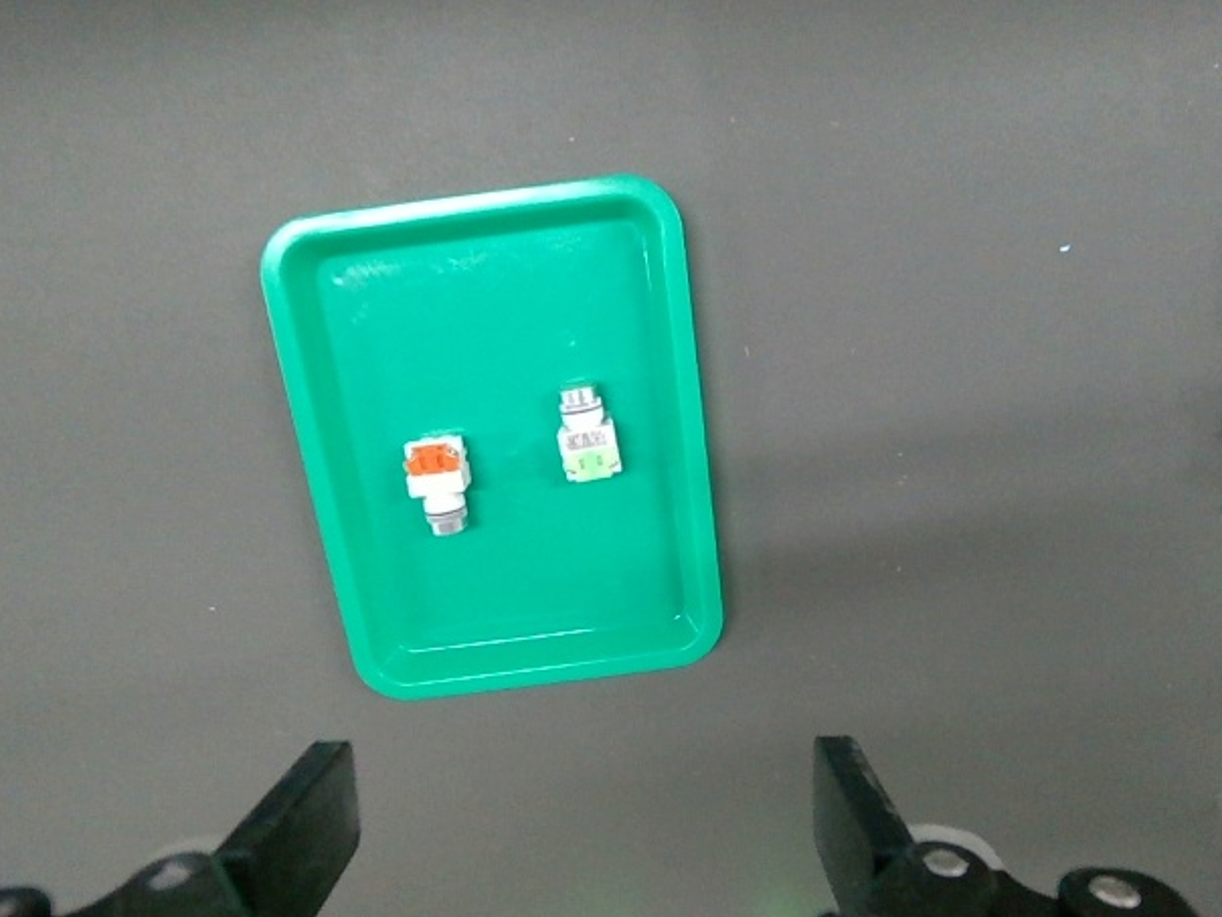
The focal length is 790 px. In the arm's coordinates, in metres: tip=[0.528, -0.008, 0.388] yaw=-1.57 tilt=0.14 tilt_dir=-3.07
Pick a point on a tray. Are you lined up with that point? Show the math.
Tray: at (512, 577)
Going straight down, the gripper lands at: (615, 462)
Offset right in the picture: about -0.077 m
Offset up in the picture: about -0.088 m
Picture right, in the arm's axes = (cos(yaw), sin(yaw)) = (cos(-1.57), sin(-1.57)) = (0.001, -1.000)
Picture up, in the arm's axes = (-sin(yaw), cos(yaw)) = (1.000, 0.001)
Move = offset right * picture right + offset up * picture up = -0.077 * (0.001, -1.000) + (-0.088) * (1.000, 0.001) = (-0.088, 0.077) m
New position = tip + move = (0.528, -0.008) + (-0.088, 0.077) = (0.440, 0.069) m
Length of the move = sqrt((-0.088)^2 + 0.077^2) = 0.117 m
Lined up (within 0.02 m)? 0.117 >= 0.02, so no
